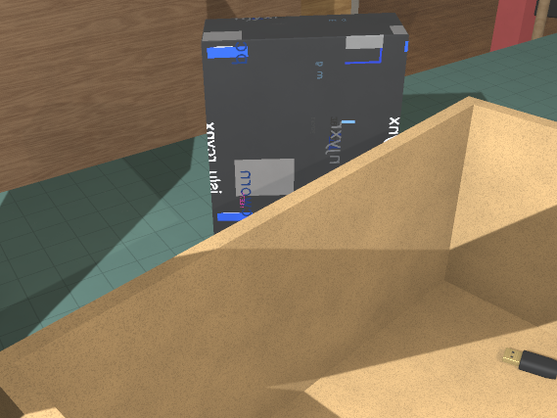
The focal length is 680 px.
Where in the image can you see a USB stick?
(533, 362)

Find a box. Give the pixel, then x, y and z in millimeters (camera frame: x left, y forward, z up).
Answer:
(295, 101), at (-13, 559, 88)

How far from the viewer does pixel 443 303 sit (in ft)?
1.911

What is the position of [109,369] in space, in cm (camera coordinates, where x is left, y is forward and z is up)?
(8.6, 33.7, -8.2)

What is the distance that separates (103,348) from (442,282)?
362 mm

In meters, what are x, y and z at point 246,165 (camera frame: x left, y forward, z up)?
(0.028, 0.589, 0.037)

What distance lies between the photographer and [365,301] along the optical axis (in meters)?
0.515

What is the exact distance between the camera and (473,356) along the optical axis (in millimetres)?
530

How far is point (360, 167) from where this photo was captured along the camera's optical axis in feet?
1.440

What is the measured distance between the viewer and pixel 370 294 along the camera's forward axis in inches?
20.32

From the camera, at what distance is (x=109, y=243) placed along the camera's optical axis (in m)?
0.663

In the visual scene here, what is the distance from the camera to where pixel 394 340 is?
54.5 centimetres

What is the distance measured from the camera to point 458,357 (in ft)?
1.735
